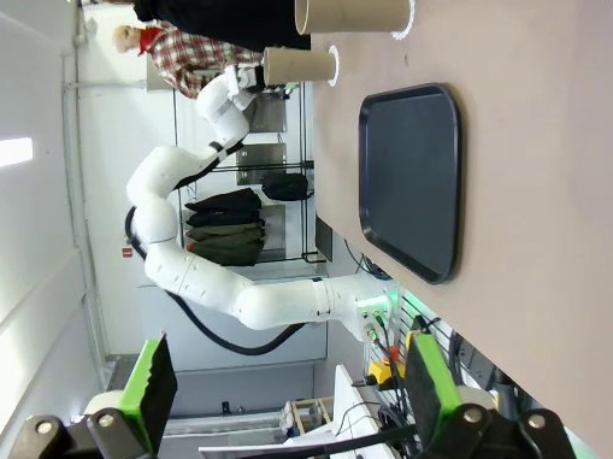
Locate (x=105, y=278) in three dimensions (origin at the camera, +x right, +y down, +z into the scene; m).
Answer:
(-2.134, 0.533, 4.326)

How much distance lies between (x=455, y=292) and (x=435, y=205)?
0.393 ft

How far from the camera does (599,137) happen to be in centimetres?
31.2

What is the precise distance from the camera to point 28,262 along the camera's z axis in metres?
2.864

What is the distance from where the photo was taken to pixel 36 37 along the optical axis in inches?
115.91

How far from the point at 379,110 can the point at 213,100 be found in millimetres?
543

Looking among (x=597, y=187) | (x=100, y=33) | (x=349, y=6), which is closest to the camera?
(x=597, y=187)

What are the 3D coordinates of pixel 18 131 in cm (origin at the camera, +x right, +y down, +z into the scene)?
(-214.0, -74.0, 274.4)

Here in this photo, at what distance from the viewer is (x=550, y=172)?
0.381 metres

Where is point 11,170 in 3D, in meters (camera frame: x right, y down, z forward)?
(-2.118, -0.431, 2.655)

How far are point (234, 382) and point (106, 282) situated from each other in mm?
1745

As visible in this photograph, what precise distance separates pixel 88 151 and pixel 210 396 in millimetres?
2938

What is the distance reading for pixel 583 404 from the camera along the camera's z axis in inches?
13.18

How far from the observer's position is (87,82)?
13.030ft

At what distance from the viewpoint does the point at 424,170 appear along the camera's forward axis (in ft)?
1.967

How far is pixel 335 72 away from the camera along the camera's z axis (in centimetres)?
100.6

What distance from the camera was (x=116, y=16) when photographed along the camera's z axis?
12.790ft

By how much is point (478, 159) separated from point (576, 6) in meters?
0.221

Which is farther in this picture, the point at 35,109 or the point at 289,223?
the point at 289,223

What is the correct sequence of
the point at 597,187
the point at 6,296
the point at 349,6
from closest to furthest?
the point at 597,187, the point at 349,6, the point at 6,296

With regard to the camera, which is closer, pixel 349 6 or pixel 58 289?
pixel 349 6

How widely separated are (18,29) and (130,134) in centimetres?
166.2

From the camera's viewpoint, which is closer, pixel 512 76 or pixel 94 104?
pixel 512 76
